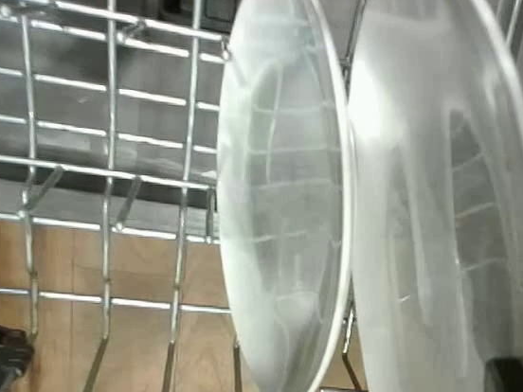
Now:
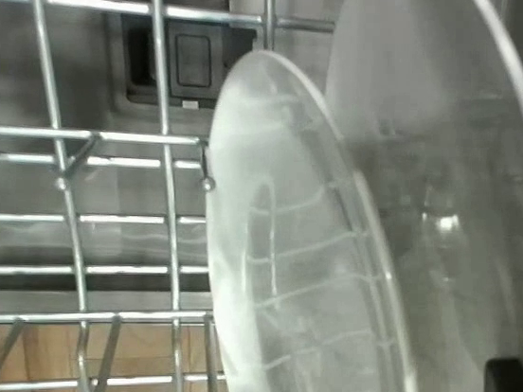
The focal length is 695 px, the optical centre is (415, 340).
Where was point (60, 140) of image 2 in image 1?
[112, 21]
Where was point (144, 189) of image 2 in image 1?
[162, 109]
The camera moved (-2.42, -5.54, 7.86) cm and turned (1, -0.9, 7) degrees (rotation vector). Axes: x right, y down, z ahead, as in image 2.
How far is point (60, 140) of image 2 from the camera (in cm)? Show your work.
Same point in image 1: (112, 21)
Lens distortion: small
With the camera's turn undone = (112, 21) rotated by (-1, 0.9, -7) degrees = (92, 76)
Disparity in y = 76 - 140 = -64 px
Pixels from centre = 76 - 340 = -264 px
Depth = (focal length * move down - pixels from centre * move ahead) / disparity = (695 * (-5.54) - (-264) * 7.86) / (-64) = (-3850.3 - (-2075.04)) / (-64) = -1775.26 / (-64) = 27.7 cm
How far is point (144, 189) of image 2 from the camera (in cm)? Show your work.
Same point in image 1: (162, 109)
Lens distortion: small
With the camera's turn undone = (162, 109) rotated by (-1, 0.9, -7) degrees = (150, 155)
Disparity in y = 155 - 189 = -34 px
Pixels from centre = 155 - 340 = -185 px
Depth = (focal length * move down - pixels from centre * move ahead) / disparity = (695 * (-5.54) - (-185) * 7.86) / (-34) = (-3850.3 - (-1454.1)) / (-34) = -2396.2 / (-34) = 70.5 cm
